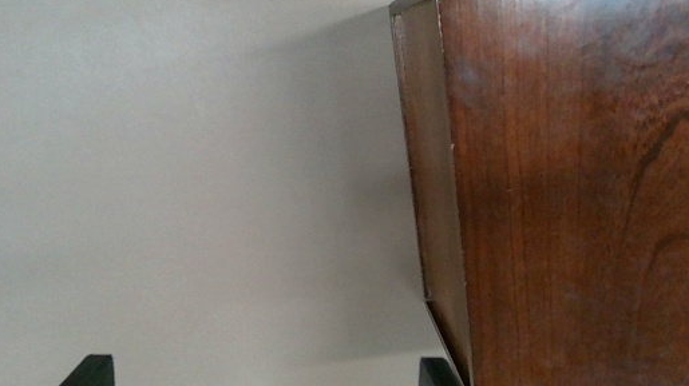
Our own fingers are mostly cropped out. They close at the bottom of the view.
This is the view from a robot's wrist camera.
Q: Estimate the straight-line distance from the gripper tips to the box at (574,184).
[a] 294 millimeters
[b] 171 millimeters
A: a
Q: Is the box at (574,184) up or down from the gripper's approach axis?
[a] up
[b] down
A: a
